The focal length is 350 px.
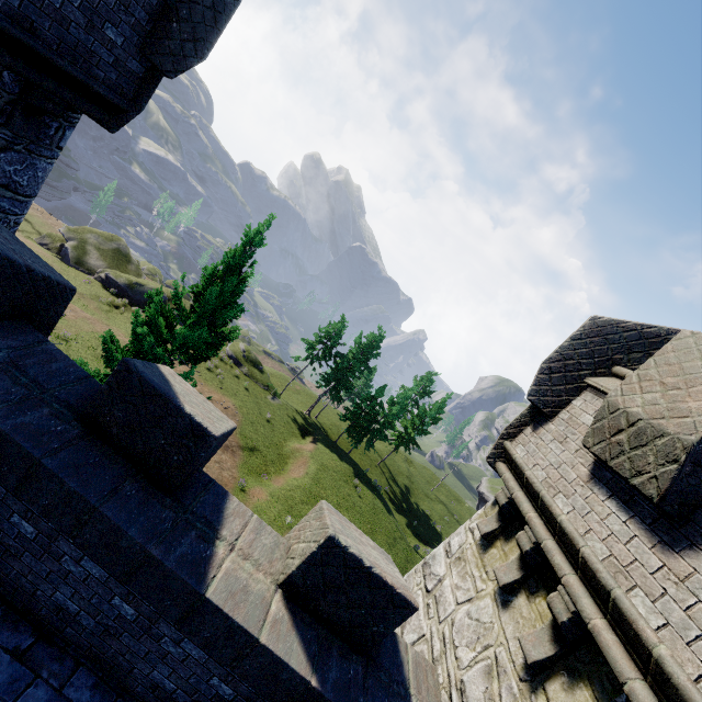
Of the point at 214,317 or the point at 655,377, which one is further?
the point at 214,317

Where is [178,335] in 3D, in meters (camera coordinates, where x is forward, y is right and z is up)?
(9.79, -4.82, 0.44)

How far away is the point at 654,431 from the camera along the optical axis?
3588mm

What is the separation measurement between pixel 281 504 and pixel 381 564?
22.8 m

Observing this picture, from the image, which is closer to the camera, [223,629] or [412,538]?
[223,629]

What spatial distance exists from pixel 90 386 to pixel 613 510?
6.40 metres

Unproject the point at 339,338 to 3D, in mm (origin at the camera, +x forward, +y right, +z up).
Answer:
(38938, -1278, 1399)

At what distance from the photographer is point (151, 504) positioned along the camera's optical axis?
12.6 feet

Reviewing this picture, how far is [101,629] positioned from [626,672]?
4986 mm

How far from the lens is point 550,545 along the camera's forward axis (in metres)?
4.30

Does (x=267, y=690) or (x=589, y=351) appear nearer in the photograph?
(x=267, y=690)

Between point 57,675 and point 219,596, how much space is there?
6.15 feet

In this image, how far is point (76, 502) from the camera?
345 centimetres

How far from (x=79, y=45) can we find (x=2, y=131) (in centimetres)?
180

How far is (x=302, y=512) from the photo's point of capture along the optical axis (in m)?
25.3

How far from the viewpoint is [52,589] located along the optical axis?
3686mm

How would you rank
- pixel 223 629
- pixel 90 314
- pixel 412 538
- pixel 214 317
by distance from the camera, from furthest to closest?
1. pixel 412 538
2. pixel 90 314
3. pixel 214 317
4. pixel 223 629

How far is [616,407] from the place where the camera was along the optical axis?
420cm

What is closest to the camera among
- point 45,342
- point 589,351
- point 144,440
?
point 144,440

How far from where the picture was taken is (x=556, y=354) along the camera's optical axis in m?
6.15

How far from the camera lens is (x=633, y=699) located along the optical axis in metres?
2.75

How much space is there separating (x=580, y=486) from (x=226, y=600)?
14.3ft

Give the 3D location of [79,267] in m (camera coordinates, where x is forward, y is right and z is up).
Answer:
(39.69, -30.70, 9.49)
